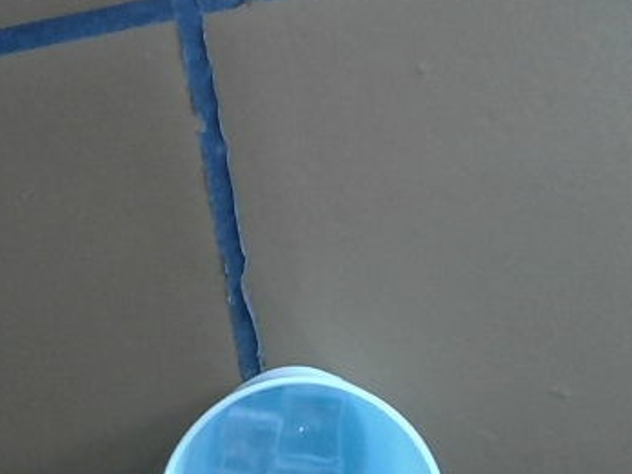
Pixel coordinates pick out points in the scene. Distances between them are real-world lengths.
How far apart, point to point, are pixel column 462, row 33 and pixel column 33, row 338? Roughly is fine. -> 19 centimeters.
What depth does the camera see pixel column 4, row 318 at? Roughly is fine. -> 30 centimeters.
How far does pixel column 567, row 325 sit from pixel column 4, row 318? Roughly is fine. -> 20 centimeters.
